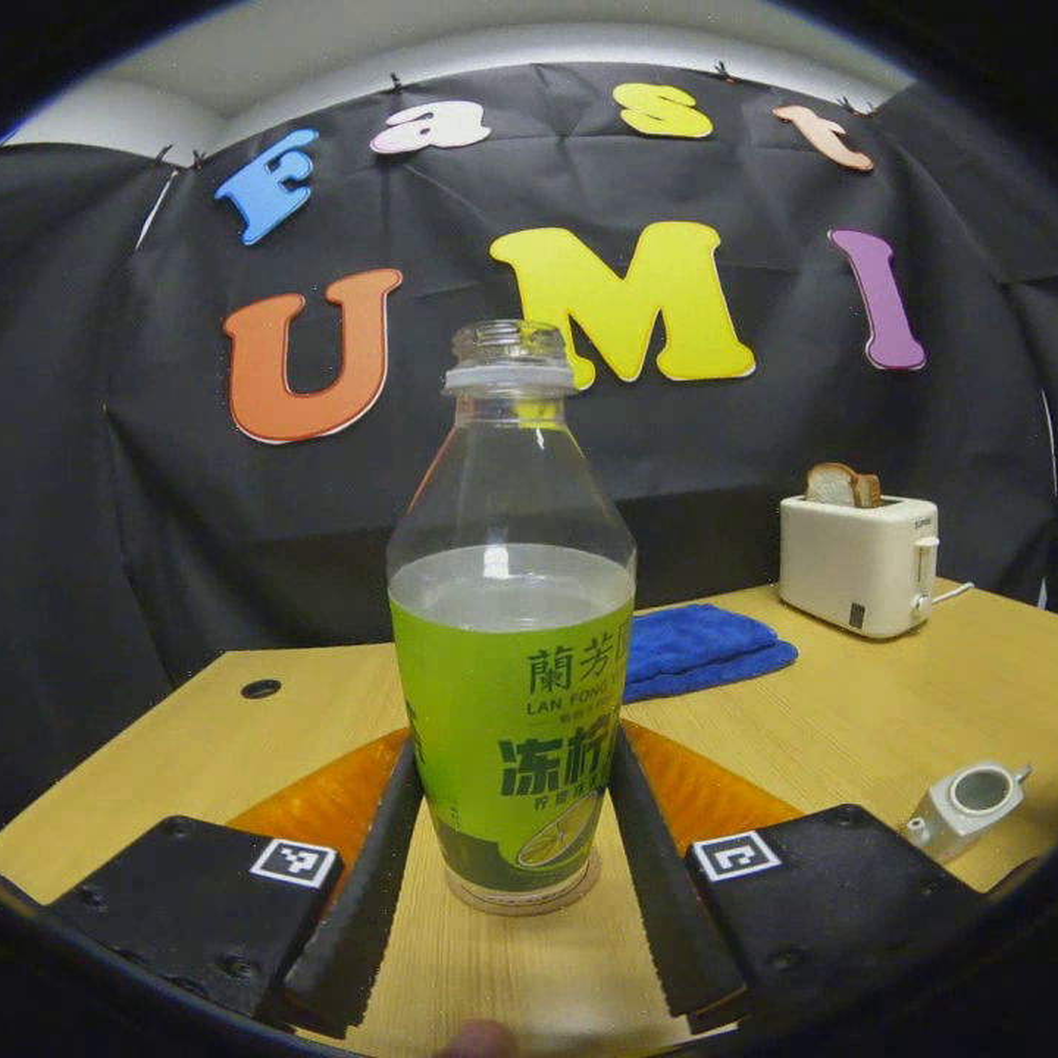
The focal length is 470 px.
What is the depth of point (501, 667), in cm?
8.8
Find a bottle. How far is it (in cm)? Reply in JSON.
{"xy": [512, 556], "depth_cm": 9.2}
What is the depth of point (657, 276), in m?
0.53
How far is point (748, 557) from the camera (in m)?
0.59
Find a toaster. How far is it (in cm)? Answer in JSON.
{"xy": [857, 548], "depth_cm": 38.5}
